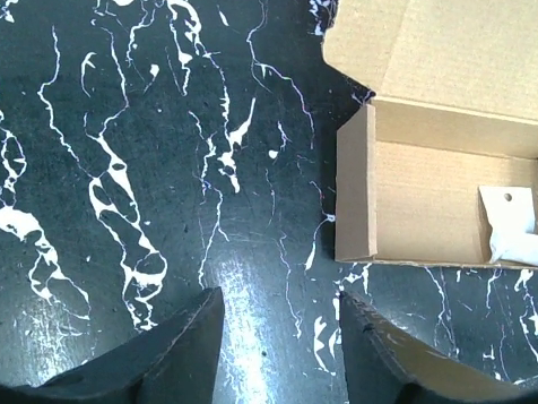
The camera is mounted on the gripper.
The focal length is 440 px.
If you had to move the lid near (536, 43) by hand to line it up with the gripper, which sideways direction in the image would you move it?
left
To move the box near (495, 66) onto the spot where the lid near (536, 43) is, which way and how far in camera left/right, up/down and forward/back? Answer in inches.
right: 0.9, up: 0.5, back: 0.2
